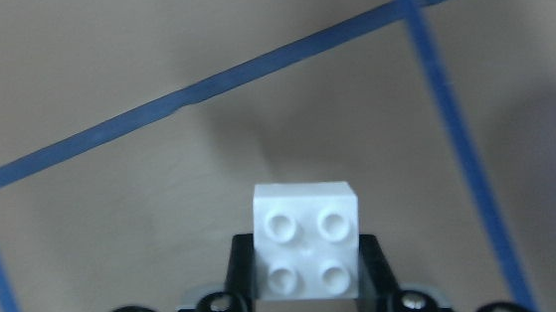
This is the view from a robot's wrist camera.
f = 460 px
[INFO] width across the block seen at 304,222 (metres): 0.033
